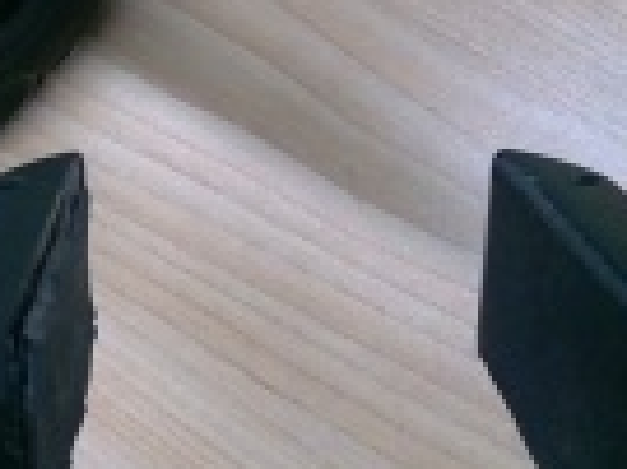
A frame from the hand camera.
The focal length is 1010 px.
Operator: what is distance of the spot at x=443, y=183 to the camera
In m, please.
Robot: 0.223 metres
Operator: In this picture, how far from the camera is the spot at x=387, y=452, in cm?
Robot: 21.0 centimetres
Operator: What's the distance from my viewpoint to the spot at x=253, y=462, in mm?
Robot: 207 millimetres
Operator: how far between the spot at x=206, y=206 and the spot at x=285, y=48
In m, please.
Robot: 0.040 metres
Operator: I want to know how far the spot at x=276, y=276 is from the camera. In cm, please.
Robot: 21.5 centimetres
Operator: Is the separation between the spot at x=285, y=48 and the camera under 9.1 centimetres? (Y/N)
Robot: N
